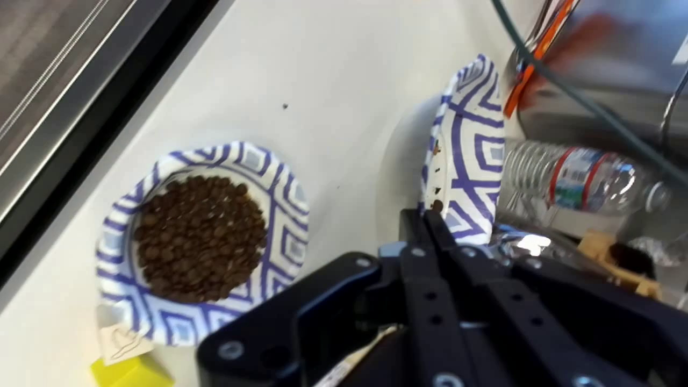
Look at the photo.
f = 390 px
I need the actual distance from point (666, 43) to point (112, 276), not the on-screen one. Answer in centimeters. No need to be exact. 59
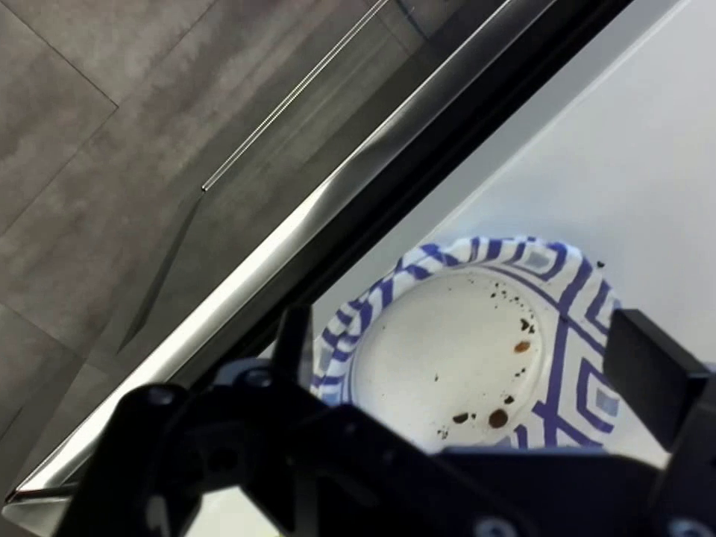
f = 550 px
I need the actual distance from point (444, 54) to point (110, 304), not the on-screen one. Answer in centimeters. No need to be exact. 102
